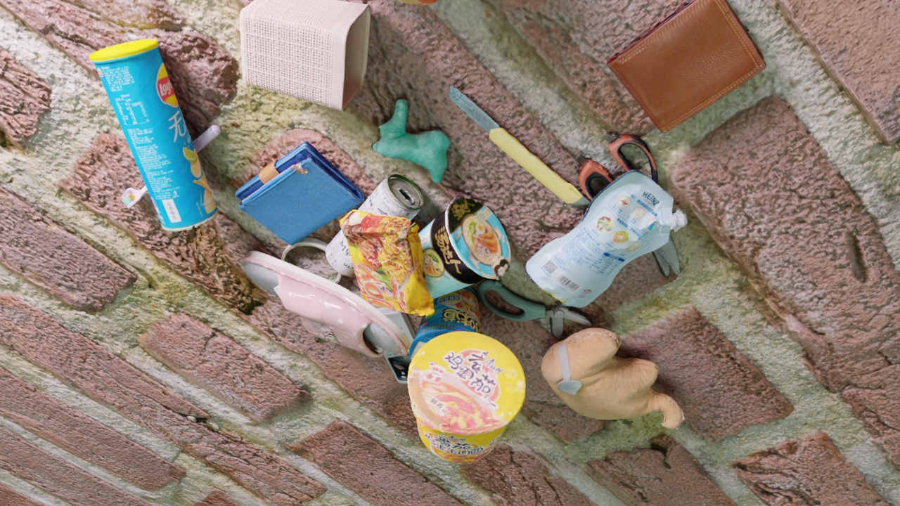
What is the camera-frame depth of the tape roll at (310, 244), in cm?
89.4
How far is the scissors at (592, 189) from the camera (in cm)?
78.2
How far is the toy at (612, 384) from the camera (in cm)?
92.6
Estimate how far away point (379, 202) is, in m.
0.784
